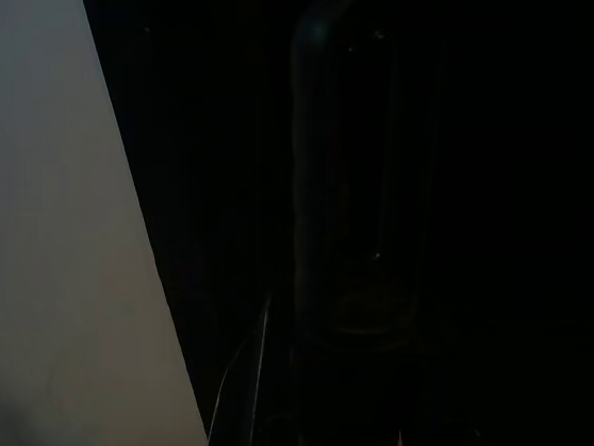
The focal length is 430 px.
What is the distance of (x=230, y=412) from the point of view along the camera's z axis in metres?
0.071

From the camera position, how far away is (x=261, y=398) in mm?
75

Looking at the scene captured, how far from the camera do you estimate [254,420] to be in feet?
0.224

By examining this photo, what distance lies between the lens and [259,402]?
74mm

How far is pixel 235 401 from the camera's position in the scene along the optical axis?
7.2 centimetres
